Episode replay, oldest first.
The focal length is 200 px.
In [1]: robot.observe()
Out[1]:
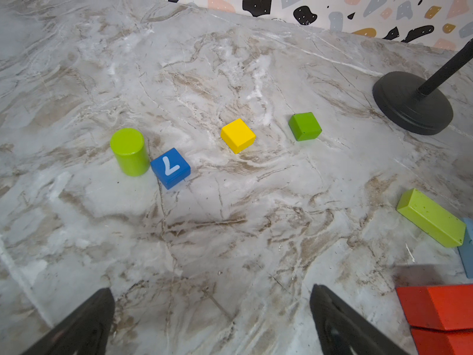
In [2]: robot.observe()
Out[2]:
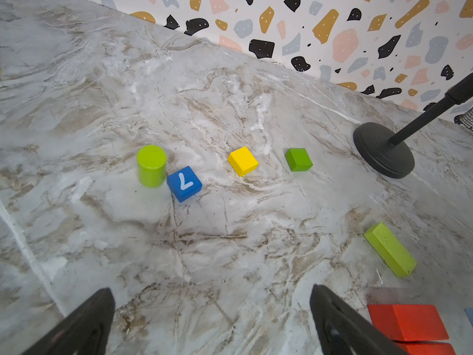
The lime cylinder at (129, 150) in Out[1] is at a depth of 18 cm.
